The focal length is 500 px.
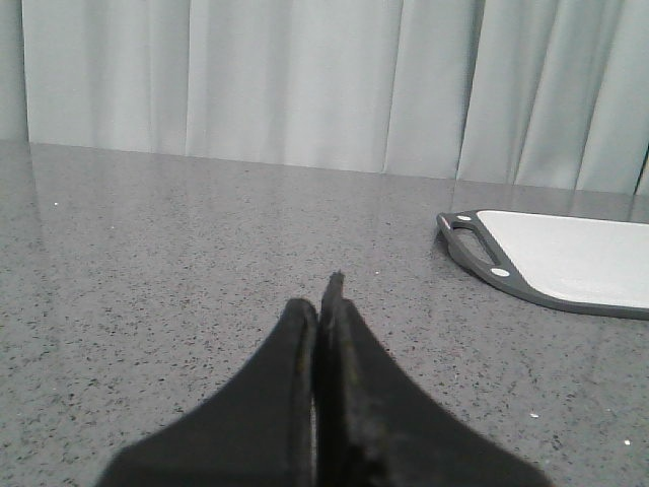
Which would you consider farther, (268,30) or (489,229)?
(268,30)

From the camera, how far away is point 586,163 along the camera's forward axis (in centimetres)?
78.0

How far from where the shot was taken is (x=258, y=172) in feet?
2.389

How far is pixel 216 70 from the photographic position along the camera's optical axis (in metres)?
0.746

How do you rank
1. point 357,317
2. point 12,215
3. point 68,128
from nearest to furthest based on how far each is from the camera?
point 357,317
point 12,215
point 68,128

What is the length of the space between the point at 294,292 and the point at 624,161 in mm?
646

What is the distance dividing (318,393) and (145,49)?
2.443ft

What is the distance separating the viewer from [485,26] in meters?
0.711

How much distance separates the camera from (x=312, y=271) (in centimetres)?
41.5

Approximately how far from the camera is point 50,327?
0.307 metres

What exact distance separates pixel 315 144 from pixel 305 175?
0.065 metres

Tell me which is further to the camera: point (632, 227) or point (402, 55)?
point (402, 55)

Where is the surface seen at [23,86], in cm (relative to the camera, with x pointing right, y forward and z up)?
(-45.8, 76.2, 20.4)

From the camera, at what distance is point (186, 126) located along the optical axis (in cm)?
77.6

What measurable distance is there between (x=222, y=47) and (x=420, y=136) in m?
0.325

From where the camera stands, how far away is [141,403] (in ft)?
0.815

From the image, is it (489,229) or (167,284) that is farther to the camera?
(489,229)

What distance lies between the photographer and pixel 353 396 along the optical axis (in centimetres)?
7.4

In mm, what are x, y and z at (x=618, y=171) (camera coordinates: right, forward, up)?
(456, 781, 76)

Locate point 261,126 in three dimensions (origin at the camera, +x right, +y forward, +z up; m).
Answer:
(-0.100, 0.774, 0.147)

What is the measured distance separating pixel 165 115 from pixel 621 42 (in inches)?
26.83

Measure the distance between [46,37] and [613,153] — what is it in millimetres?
868

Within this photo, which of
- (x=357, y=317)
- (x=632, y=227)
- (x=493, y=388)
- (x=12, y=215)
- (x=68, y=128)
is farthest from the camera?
(x=68, y=128)
